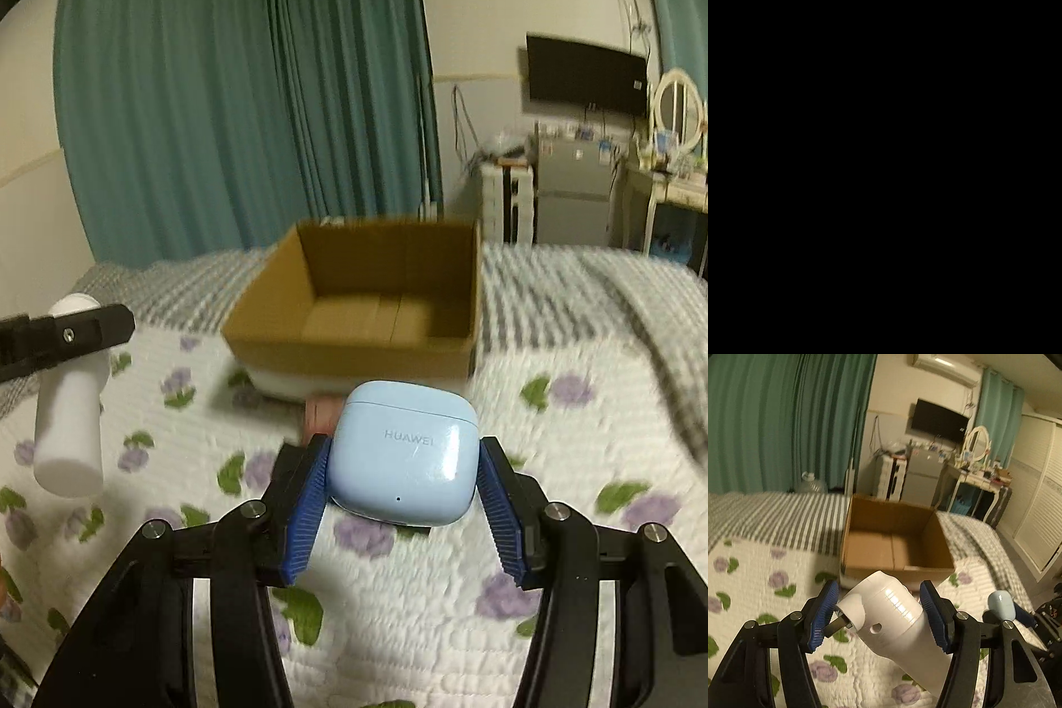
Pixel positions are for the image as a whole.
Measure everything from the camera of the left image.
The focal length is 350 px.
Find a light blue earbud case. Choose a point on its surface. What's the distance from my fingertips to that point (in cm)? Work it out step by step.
Where the fingertips would meet: at (405, 448), depth ≈ 12.9 cm
Light blue earbud case: at (406, 454), depth ≈ 9.9 cm
Ahead = object depth - fingertip depth = 9.9 - 12.9 = -3.0 cm
Right of the fingertips ≈ 0.0 cm
Down from the fingertips ≈ -0.7 cm
Total distance = sqrt(ahead^2 + right^2 + down^2) = sqrt((-3.0)^2 + 0.0^2 + (-0.7)^2) = 3.1 cm
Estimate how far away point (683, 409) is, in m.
0.240
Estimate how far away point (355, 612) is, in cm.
18.0
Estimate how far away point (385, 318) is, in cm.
42.3
